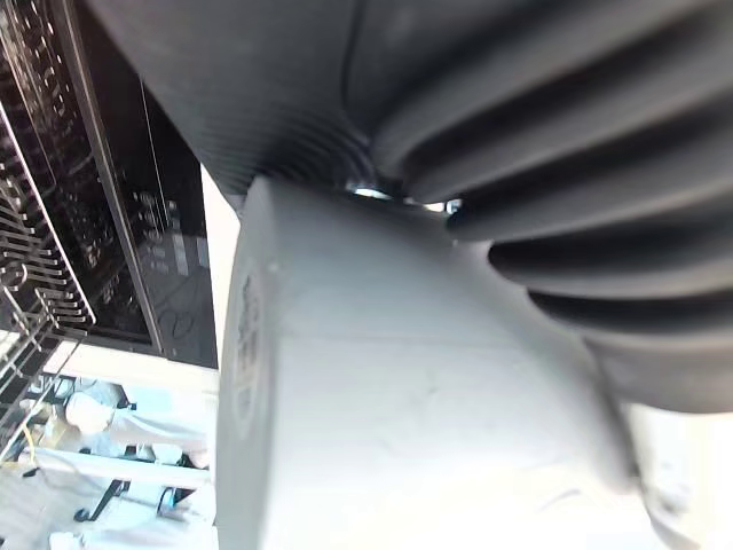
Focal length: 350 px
- depth reading for the cup at (388, 424) (m): 0.061
- depth of the spot at pixel (249, 370) (m): 0.070
- the spot at pixel (249, 477) range from camera (m): 0.063
- the spot at pixel (638, 496) z-depth (m): 0.077
- distance from camera to the spot at pixel (527, 531) (m): 0.066
- the spot at pixel (249, 477) distance from the cup at (388, 424) (m): 0.027
